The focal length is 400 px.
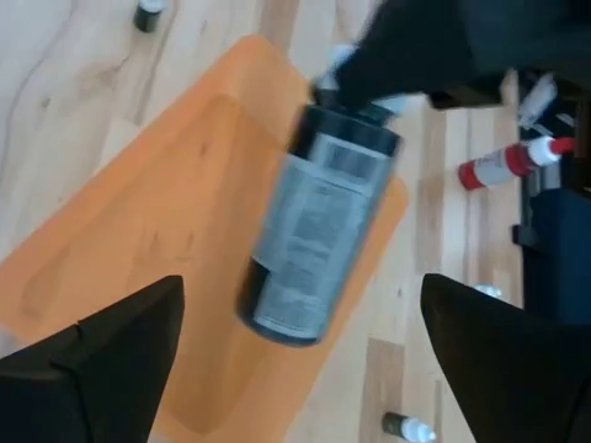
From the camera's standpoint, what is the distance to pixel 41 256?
9.84 inches

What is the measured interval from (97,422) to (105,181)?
0.817ft

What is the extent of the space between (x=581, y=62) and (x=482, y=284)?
1.348ft

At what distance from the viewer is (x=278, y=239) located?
0.465 feet

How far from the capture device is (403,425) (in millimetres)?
345

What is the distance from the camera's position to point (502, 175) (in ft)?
1.516

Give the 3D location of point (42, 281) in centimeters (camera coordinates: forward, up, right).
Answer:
(24.8, -3.9, -16.5)

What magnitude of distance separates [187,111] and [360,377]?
277 millimetres

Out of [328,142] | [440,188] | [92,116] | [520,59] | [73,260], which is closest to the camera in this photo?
[520,59]

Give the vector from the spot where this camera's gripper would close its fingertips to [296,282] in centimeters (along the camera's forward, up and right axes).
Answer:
(3.2, -0.2, -0.3)

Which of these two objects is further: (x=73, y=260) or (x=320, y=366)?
(x=320, y=366)

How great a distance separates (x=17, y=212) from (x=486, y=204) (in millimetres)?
499

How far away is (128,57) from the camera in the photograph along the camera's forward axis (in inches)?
12.31

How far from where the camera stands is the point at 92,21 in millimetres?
304

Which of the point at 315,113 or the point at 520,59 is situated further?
the point at 315,113

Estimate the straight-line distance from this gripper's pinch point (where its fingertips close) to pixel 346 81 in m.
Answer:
0.064

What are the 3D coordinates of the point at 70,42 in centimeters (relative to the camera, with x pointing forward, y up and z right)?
(29.1, 13.6, -17.1)

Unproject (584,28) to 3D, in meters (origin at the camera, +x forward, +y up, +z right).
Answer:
(0.106, 0.049, 0.073)

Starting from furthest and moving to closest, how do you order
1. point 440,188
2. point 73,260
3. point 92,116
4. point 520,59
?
1. point 440,188
2. point 92,116
3. point 73,260
4. point 520,59

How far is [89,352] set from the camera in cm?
6.2

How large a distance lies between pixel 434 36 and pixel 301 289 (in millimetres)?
89

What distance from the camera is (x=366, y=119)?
0.451 ft

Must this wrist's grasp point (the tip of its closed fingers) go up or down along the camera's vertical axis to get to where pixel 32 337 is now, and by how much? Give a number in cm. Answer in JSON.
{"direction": "down", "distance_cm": 5.2}

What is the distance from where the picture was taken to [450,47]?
10.9cm

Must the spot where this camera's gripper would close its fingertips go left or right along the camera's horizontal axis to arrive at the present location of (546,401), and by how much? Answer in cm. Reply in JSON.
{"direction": "right", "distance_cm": 3.8}
